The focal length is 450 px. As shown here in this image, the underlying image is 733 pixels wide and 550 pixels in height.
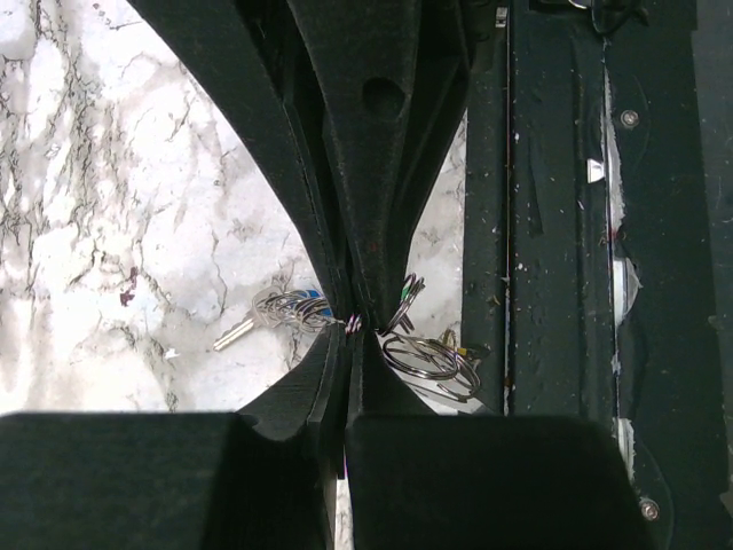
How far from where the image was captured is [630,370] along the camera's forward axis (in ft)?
0.88

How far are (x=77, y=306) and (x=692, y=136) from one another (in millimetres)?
411

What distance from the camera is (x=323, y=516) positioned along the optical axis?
8.1cm

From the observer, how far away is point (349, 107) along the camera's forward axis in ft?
0.27

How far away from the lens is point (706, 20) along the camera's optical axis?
12.14 inches

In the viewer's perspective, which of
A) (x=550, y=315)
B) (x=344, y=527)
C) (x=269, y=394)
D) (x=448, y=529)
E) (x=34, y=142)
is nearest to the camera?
(x=448, y=529)

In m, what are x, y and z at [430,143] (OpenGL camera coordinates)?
(0.017, 0.038, -0.125)

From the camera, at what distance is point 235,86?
0.276 ft

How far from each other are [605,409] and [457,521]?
27.7 cm

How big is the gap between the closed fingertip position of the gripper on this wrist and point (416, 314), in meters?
0.13

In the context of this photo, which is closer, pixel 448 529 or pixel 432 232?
pixel 448 529

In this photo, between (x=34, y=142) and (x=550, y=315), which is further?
(x=34, y=142)

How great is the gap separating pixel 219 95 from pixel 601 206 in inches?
10.61

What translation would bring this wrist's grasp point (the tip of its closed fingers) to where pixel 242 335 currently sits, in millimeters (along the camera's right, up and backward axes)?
(-72, -14, -125)

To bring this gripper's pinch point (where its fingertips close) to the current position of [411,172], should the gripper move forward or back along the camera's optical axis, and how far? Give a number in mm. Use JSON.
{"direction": "back", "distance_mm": 26}

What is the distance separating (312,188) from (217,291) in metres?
0.20

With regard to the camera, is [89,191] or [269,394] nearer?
[269,394]

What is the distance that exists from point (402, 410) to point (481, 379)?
20.5 centimetres

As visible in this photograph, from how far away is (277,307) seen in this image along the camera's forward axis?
27.5cm

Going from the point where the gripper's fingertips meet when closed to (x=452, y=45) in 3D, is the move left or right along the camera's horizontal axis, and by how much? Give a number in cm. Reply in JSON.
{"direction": "right", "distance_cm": 2.6}

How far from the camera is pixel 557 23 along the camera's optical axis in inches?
12.25

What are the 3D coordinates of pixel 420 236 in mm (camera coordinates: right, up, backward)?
(32, 28, -285)

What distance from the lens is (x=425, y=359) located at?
162 mm

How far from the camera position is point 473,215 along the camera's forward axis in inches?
11.44

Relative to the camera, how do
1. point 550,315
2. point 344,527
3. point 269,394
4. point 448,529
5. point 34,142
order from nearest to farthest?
point 448,529 < point 269,394 < point 344,527 < point 550,315 < point 34,142

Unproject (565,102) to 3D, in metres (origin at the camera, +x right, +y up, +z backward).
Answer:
(0.132, 0.121, -0.302)
